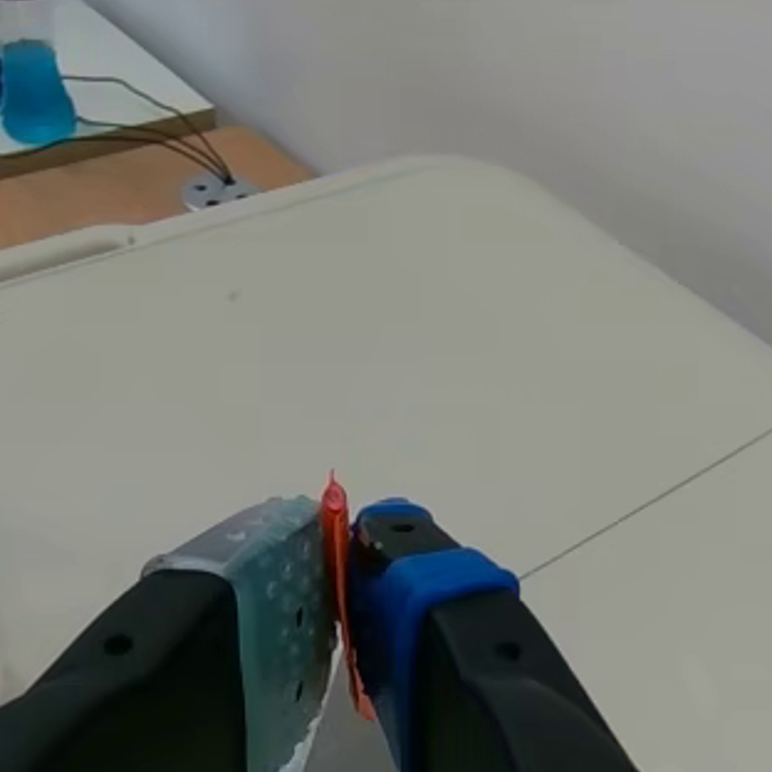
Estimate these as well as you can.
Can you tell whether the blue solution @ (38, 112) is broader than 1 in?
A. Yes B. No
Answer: A. Yes
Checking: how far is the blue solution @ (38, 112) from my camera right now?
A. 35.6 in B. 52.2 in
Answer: A. 35.6 in
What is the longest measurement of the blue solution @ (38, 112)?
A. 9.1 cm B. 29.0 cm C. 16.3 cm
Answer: A. 9.1 cm
